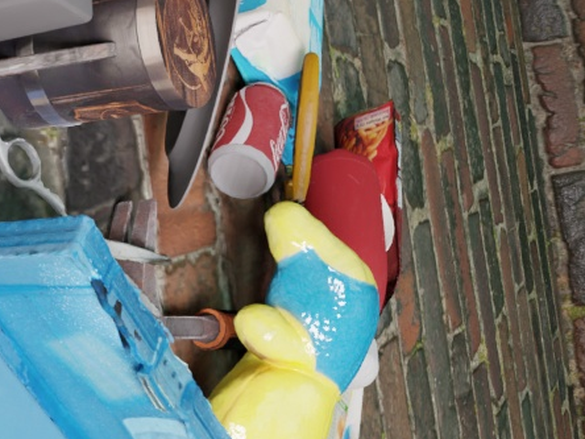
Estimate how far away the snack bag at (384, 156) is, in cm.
121.7
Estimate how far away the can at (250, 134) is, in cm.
96.4
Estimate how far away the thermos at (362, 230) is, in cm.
100.6
